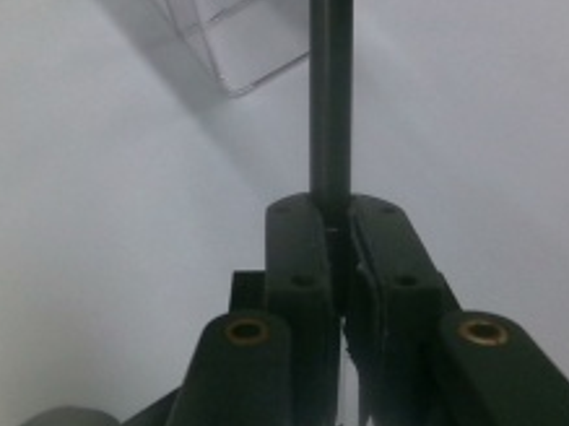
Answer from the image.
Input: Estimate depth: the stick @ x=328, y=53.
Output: 8.0 centimetres
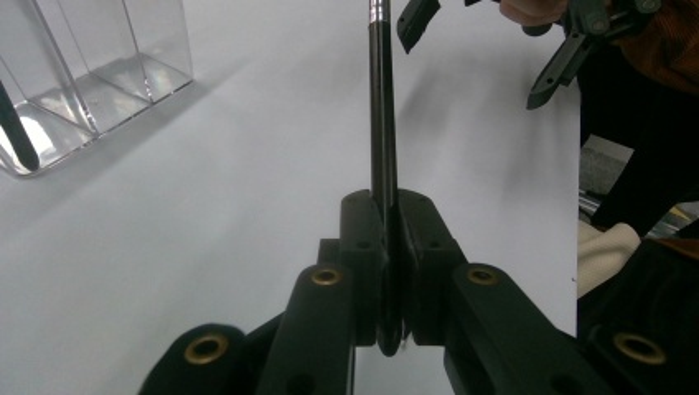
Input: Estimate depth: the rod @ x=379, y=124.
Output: 10.5 centimetres
